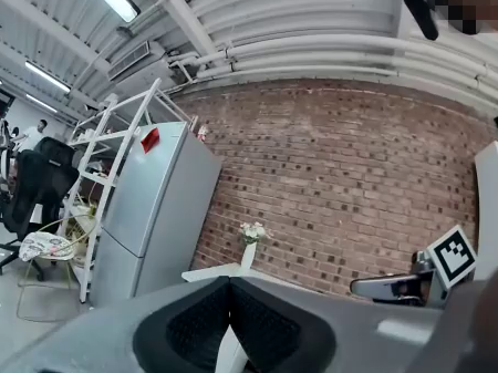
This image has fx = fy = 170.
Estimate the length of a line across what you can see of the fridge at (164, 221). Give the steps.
Physical size ≈ 70.9 cm
Opposite edges: (109, 204), (199, 233)
Size in the image = √((199 - 109)² + (233 - 204)²) = 95 px
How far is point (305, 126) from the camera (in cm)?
125.9
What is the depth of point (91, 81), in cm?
248.4
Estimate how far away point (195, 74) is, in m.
1.78
